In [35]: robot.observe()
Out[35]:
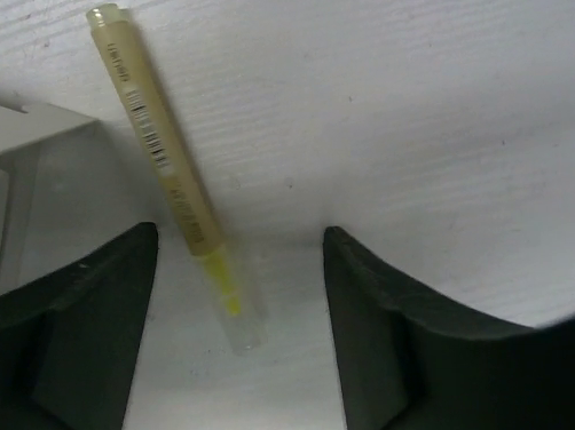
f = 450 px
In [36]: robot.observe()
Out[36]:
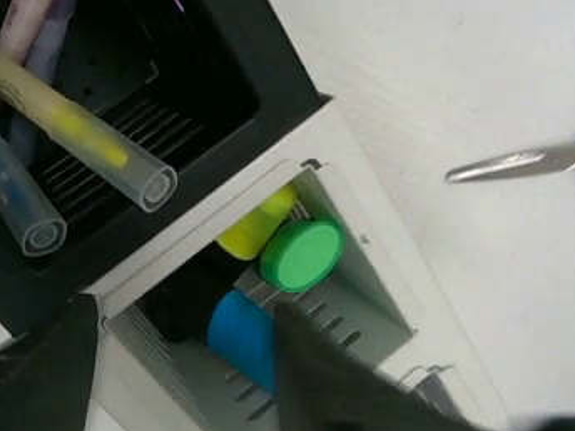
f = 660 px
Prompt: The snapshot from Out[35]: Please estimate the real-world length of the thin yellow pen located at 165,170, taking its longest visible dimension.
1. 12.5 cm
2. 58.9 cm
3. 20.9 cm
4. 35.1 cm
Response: 1. 12.5 cm

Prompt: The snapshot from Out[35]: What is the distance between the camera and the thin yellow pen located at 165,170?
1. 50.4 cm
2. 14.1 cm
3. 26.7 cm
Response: 2. 14.1 cm

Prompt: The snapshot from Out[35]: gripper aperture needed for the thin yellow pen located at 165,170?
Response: 1.2 cm

